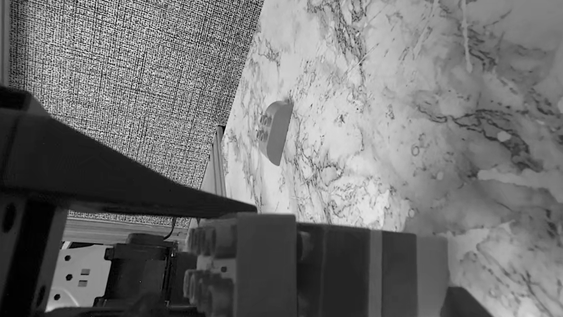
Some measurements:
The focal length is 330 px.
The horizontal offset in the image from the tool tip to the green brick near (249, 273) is 1.7 centimetres left.
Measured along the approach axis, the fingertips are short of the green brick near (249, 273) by 0.8 centimetres.
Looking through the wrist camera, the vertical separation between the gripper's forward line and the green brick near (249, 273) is 0.5 centimetres up.
